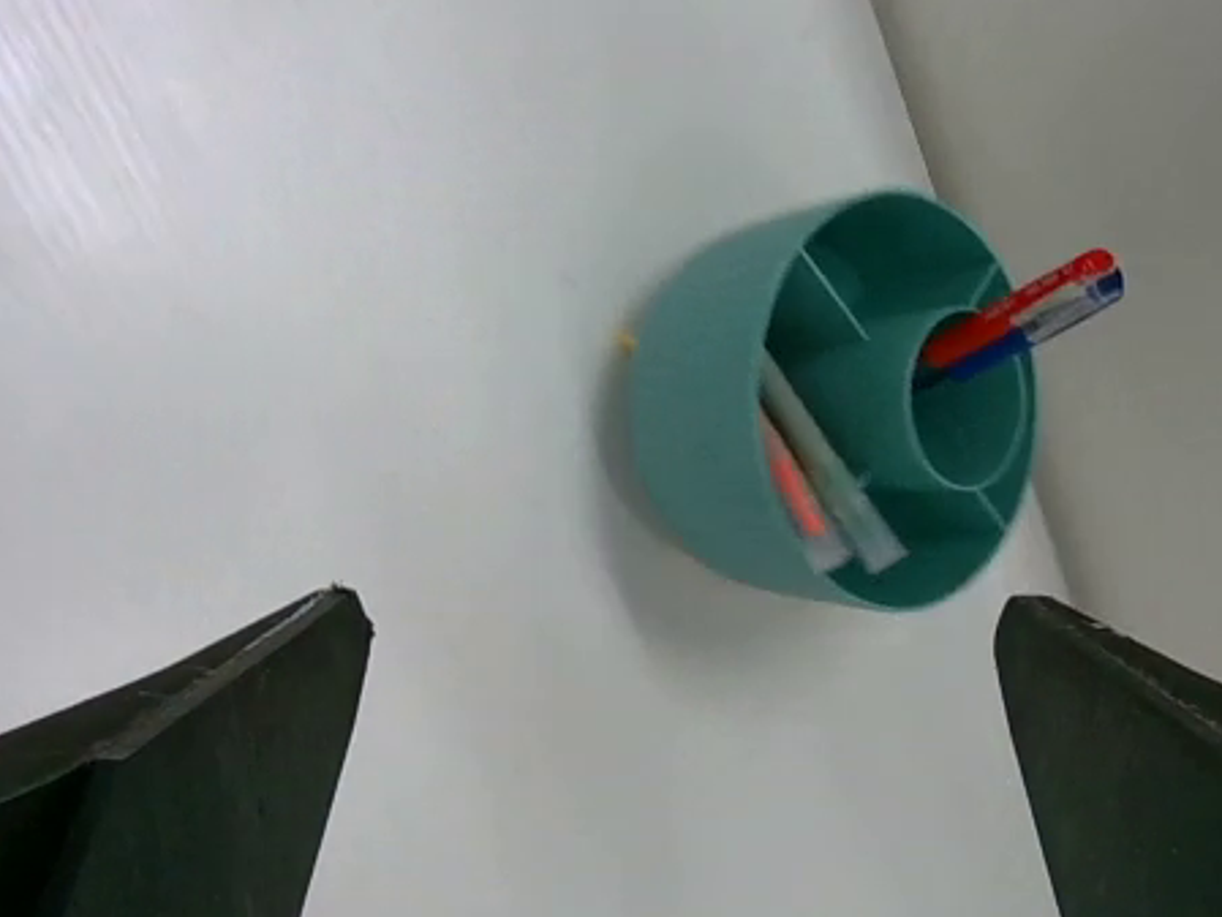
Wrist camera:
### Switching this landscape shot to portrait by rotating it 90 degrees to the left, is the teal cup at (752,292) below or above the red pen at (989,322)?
Below.

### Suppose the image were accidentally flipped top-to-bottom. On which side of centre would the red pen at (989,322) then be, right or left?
Right.

